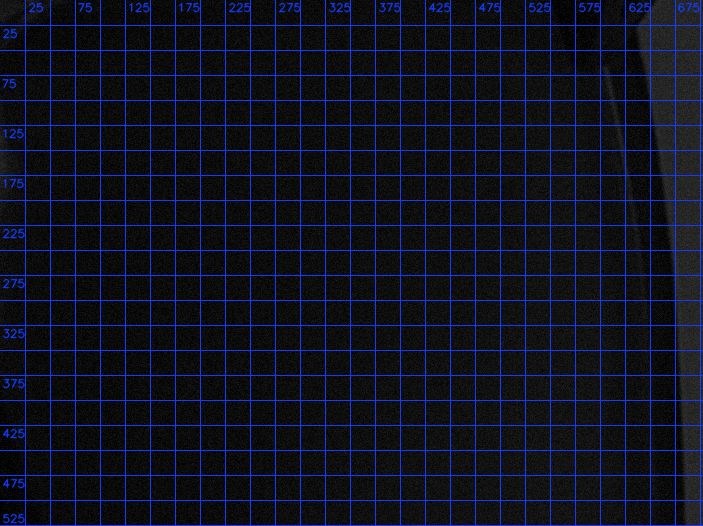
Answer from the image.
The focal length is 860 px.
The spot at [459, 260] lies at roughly 6.0 inches from the camera.
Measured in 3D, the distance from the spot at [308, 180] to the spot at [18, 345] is 2.1 inches.
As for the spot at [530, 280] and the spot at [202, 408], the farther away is the spot at [530, 280].
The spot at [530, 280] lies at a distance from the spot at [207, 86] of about 3.6 inches.
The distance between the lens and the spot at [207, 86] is 4.1 inches.
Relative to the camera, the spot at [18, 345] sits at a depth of 3.1 inches.
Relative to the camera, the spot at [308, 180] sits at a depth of 4.7 inches.
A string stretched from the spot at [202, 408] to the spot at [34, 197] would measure 1.4 inches.
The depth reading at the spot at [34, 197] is 3.2 inches.
